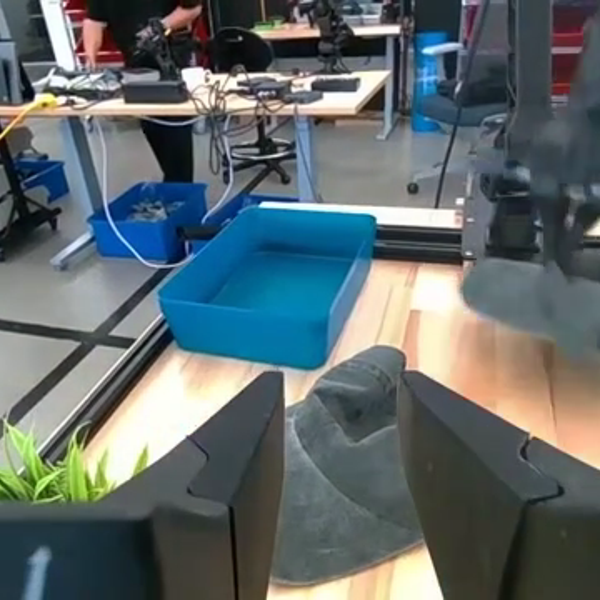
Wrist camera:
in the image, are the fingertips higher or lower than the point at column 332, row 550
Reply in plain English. In the image, the fingertips appear higher than the point at column 332, row 550.
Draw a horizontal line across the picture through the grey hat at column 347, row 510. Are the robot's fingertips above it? Yes.
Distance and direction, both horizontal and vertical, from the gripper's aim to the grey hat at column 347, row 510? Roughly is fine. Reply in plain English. Adjust 26 millimetres right and 208 millimetres down.
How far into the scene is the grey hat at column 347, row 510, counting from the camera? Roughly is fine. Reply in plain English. Estimated at 375 millimetres.
